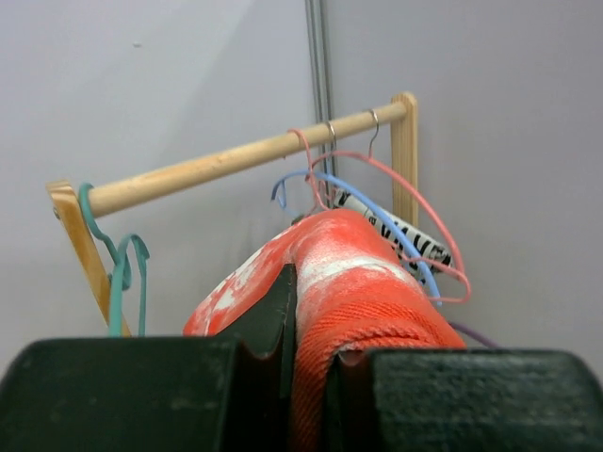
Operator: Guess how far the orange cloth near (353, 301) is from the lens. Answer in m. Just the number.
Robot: 0.085
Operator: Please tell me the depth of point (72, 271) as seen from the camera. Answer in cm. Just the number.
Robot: 59.1
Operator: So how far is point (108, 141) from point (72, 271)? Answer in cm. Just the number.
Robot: 21.9
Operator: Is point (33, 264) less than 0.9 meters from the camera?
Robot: yes
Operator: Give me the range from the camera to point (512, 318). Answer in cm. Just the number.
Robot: 68.1
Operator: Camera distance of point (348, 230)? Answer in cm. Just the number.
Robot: 13.3
